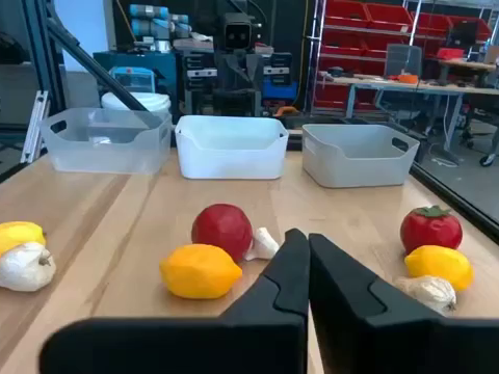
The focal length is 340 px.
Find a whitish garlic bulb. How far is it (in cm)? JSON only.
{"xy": [265, 248], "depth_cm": 38.3}
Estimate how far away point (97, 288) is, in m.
0.328
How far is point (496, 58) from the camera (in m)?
3.467
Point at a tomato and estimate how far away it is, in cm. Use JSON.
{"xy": [431, 228], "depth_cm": 39.2}
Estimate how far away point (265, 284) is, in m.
0.070
